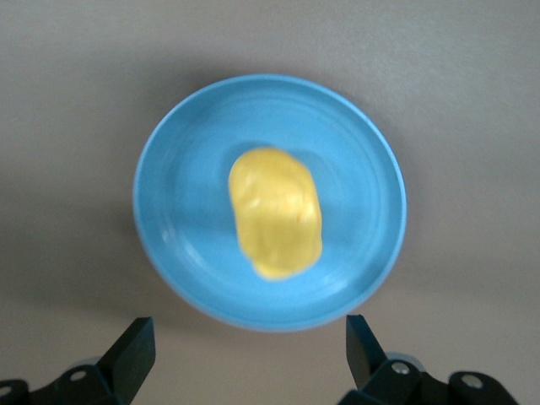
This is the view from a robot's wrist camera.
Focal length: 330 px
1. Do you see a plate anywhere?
Yes
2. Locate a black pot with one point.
I don't see any black pot in this image.
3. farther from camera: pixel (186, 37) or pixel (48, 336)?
Pixel (48, 336)
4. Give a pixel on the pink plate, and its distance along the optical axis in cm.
I can't answer that: there isn't a pink plate in the photo.
